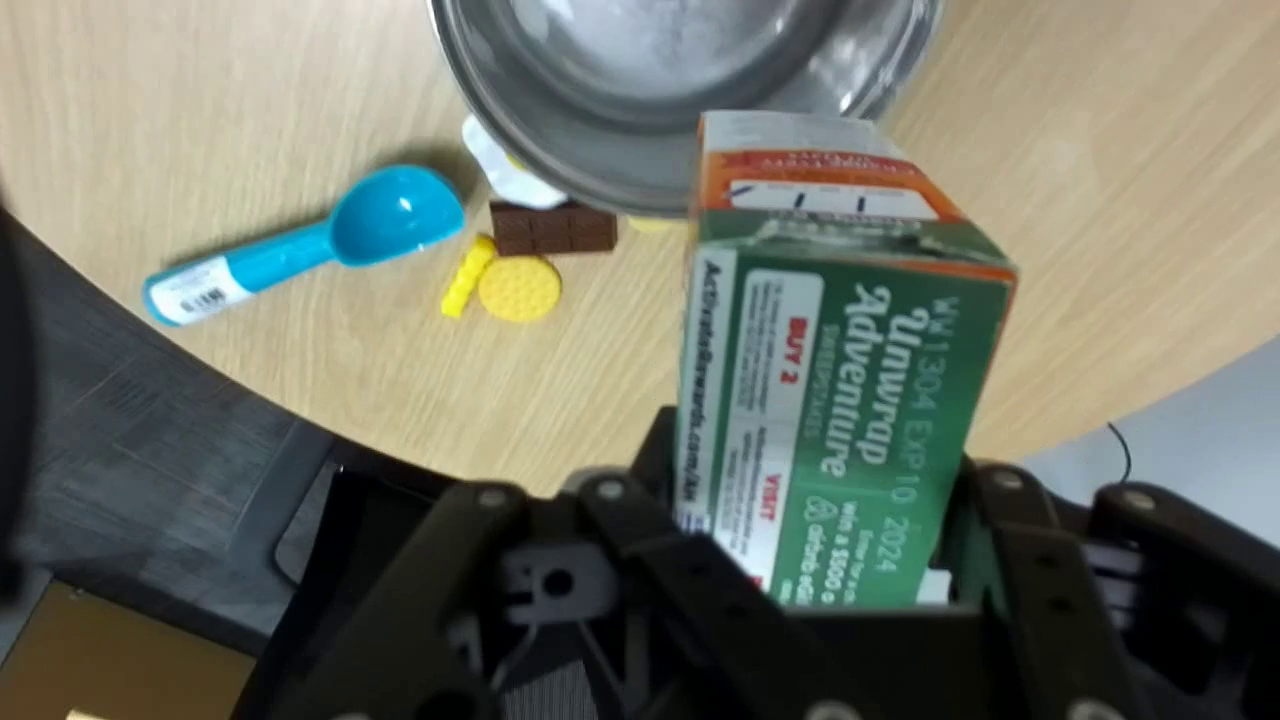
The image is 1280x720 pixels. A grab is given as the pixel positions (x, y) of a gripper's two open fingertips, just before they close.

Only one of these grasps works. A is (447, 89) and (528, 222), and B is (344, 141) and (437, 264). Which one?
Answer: B

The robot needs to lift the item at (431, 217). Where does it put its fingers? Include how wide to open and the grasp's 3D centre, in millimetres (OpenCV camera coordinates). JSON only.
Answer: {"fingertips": [[359, 146], [442, 249]], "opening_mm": 67, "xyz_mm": [-126, -83, 381]}

